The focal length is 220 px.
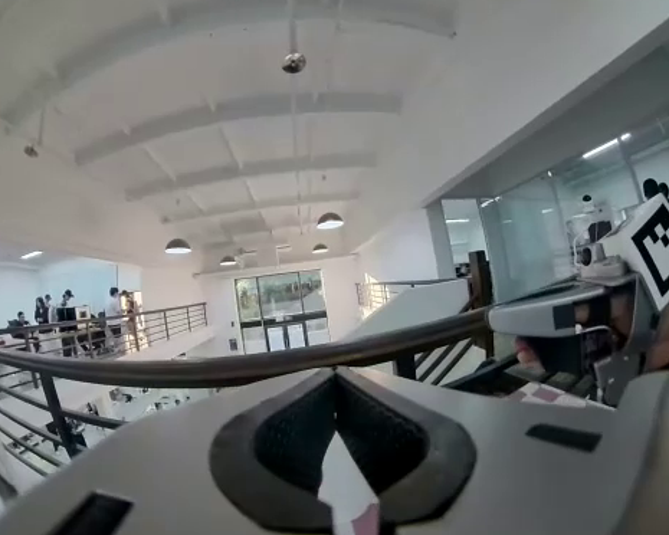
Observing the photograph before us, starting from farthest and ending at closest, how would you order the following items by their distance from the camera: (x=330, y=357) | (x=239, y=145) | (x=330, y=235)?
(x=330, y=235) > (x=239, y=145) > (x=330, y=357)

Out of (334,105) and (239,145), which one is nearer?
(334,105)

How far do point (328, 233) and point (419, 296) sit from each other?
189.66 inches

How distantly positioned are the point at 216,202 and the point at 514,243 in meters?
6.661

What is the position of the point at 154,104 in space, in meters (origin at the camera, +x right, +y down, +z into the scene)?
(-2.456, -2.215, 2.010)

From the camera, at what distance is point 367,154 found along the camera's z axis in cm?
424.5

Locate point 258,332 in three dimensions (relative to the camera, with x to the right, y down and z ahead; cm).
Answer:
(-226.9, 197.2, 619.6)

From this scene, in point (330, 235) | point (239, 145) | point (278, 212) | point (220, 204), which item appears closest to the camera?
point (239, 145)

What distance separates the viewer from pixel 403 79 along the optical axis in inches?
94.47

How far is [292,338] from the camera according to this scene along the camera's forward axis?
627.5 centimetres

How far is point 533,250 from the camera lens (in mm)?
3094

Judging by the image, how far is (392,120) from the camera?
321.3cm

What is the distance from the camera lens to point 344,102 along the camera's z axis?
274.0cm

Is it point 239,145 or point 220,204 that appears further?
point 220,204

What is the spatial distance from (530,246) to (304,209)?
528.0 centimetres

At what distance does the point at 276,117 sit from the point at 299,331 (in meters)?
5.446

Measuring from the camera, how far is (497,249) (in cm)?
363.2

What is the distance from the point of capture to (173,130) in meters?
2.426

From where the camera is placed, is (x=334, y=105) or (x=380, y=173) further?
(x=380, y=173)

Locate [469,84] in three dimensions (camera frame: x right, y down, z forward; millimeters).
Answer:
(1347, -1802, 1551)

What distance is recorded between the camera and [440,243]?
3.316 meters

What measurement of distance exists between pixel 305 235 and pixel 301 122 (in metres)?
3.841

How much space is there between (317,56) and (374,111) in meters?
1.193
